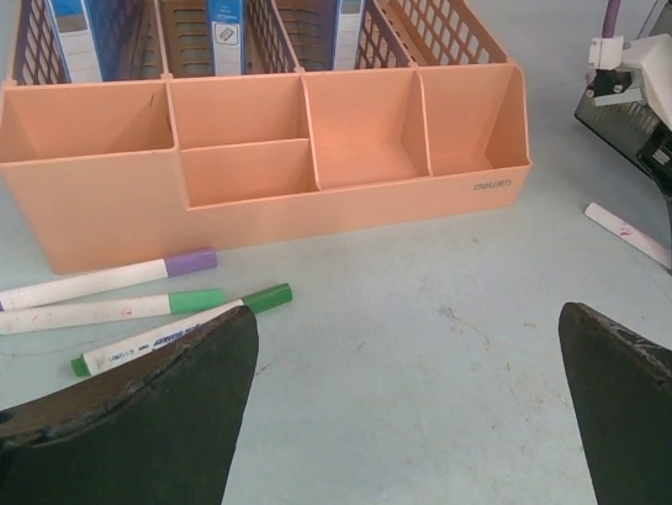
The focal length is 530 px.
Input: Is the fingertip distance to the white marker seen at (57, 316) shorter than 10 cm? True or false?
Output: false
